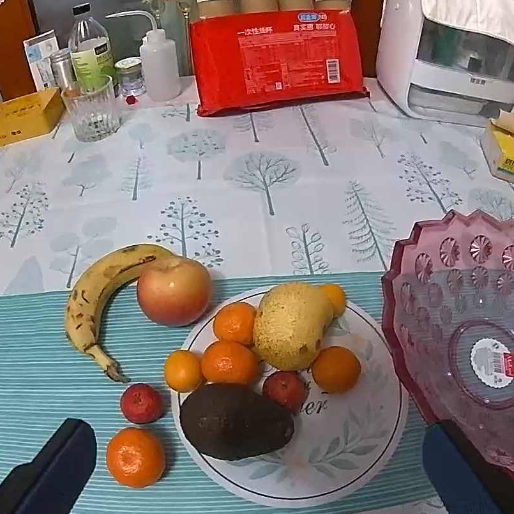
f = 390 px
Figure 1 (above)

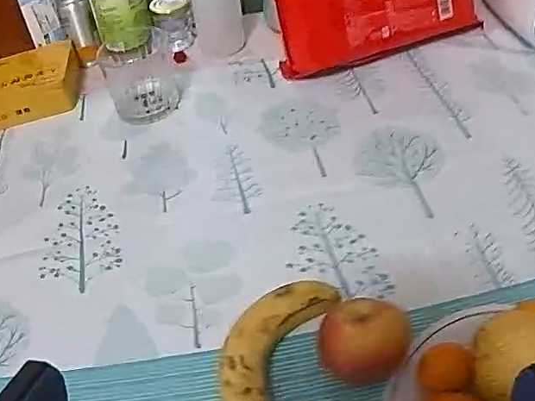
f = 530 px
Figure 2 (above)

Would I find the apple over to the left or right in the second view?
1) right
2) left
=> 1) right
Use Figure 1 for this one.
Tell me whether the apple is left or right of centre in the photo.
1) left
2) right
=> 1) left
